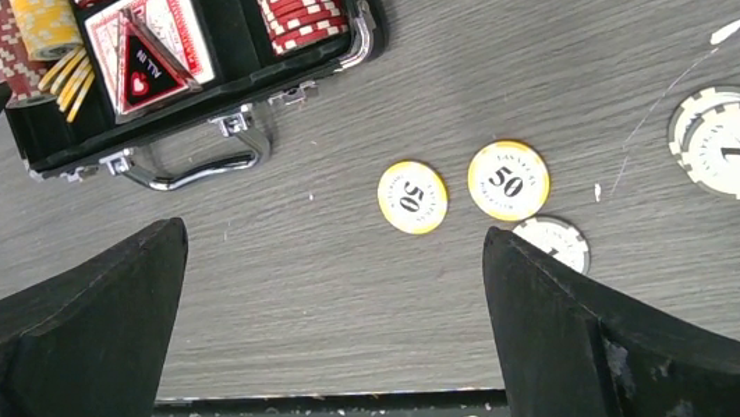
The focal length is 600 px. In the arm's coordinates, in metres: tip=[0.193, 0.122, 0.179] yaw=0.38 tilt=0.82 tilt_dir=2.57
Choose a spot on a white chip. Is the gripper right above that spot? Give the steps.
White chip: at (414, 197)
Spot straight below the gripper: (520, 135)
Offset right in the picture ≈ -0.052 m
Offset up in the picture ≈ -0.038 m
Picture right, in the arm's axes = (cos(yaw), sin(yaw)) = (cos(0.38), sin(0.38)) = (0.929, 0.371)
Picture up, in the arm's axes = (-sin(yaw), cos(yaw)) = (-0.371, 0.929)
Move = offset right * picture right + offset up * picture up = -0.052 * (0.929, 0.371) + (-0.038) * (-0.371, 0.929) = (-0.034, -0.055) m
Target = tip + move = (0.193, 0.122) + (-0.034, -0.055) = (0.159, 0.067) m
Distance to move = sqrt((-0.034)^2 + (-0.055)^2) = 0.065 m
Lined up (within 0.02 m)? 0.065 >= 0.02, so no
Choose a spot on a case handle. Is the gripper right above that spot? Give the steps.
Case handle: at (233, 124)
Spot straight below the gripper: (520, 135)
Offset right in the picture ≈ -0.149 m
Offset up in the picture ≈ -0.004 m
Picture right, in the arm's axes = (cos(yaw), sin(yaw)) = (cos(0.38), sin(0.38)) = (0.929, 0.371)
Picture up, in the arm's axes = (-sin(yaw), cos(yaw)) = (-0.371, 0.929)
Move = offset right * picture right + offset up * picture up = -0.149 * (0.929, 0.371) + (-0.004) * (-0.371, 0.929) = (-0.137, -0.059) m
Target = tip + move = (0.193, 0.122) + (-0.137, -0.059) = (0.056, 0.063) m
Distance to move = sqrt((-0.137)^2 + (-0.059)^2) = 0.149 m
Lined up (within 0.02 m)? 0.149 >= 0.02, so no
